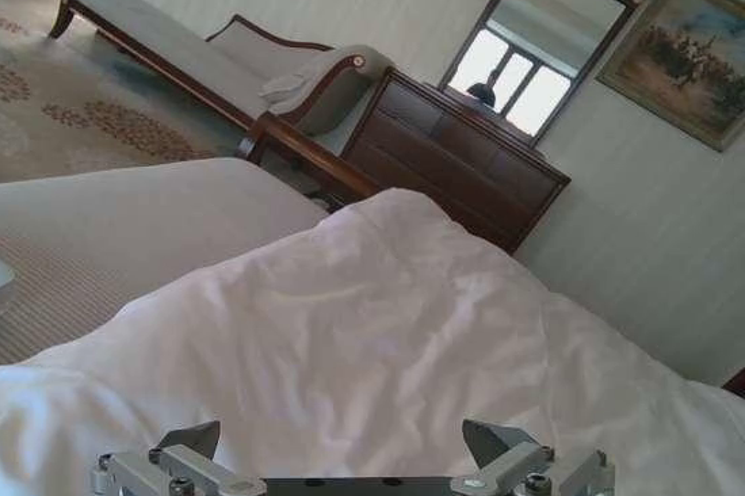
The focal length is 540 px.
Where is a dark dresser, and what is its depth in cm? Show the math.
Pixel: (421, 140)
Edge pixels: (365, 114), (546, 209)
Apparent size = sqrt((546 - 365)**2 + (209 - 114)**2) = 204 px
Actual size ~ 110.7 cm
Depth = focal length * actual size / apparent size = 540 * 110.7 / 204 = 293.0 cm
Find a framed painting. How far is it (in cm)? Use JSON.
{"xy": [677, 64], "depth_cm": 280.3}
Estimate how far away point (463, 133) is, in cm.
283.4
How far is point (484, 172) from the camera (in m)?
2.853
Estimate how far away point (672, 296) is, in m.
3.140
